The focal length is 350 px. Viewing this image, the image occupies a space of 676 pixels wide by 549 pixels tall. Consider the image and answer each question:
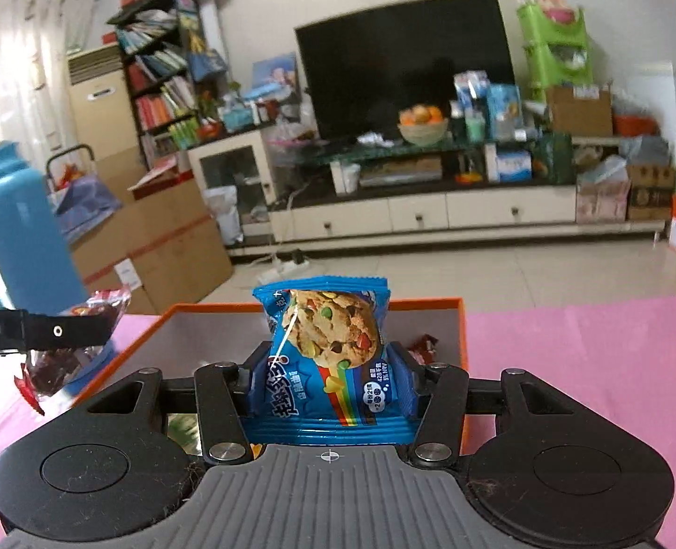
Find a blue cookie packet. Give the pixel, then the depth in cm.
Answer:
[327,349], 12.1 cm

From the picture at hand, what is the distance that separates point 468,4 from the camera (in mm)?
1142

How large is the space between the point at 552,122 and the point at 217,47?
2004mm

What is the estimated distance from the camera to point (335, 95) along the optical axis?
158.0cm

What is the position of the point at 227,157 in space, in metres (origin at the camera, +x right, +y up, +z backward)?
(-0.587, 0.620, -1.720)

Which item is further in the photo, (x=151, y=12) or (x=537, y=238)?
(x=151, y=12)

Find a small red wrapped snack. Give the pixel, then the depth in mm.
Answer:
[423,347], 272 mm

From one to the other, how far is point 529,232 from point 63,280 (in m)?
1.498

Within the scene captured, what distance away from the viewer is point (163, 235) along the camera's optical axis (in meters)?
1.401

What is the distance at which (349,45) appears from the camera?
142.6 centimetres

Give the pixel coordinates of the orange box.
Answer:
[459, 331]

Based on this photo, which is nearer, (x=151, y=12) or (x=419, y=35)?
(x=419, y=35)

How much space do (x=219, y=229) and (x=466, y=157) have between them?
1258mm

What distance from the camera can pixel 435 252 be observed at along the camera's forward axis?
1474 millimetres

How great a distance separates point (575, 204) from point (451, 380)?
148.3 cm

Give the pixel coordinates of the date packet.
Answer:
[53, 363]

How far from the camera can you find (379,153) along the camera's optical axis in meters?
1.434

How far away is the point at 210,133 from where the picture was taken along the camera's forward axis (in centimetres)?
164.4

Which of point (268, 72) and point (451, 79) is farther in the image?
point (268, 72)

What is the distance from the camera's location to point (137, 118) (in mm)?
1977

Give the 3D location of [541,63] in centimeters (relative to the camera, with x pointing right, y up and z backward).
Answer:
(96.5, 98.8, -122.1)
